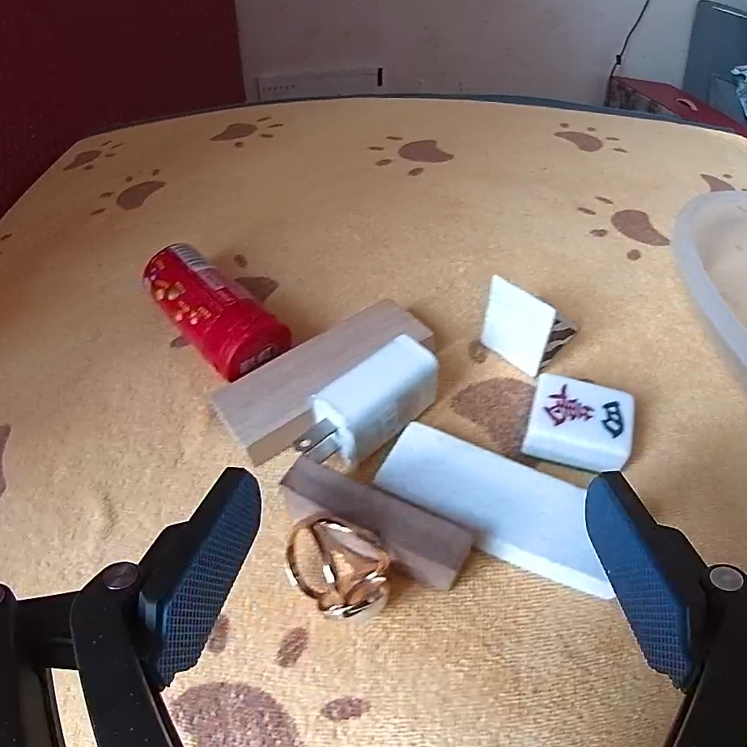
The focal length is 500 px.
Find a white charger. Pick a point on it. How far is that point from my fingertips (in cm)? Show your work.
Where the fingertips would meet: pixel (419, 470), depth ≈ 13.1 cm
White charger: pixel (367, 406), depth ≈ 16.3 cm
Ahead = object depth − fingertip depth = 16.3 − 13.1 = 3.2 cm
Right of the fingertips ≈ -1.7 cm
Down from the fingertips ≈ -1.3 cm
Straight-line distance = √(ahead² + right² + down²) = √(3.2² + (-1.7)² + (-1.3)²) = 3.8 cm
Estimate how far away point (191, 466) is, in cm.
17.2
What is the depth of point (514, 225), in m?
0.29
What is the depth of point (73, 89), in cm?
43.2
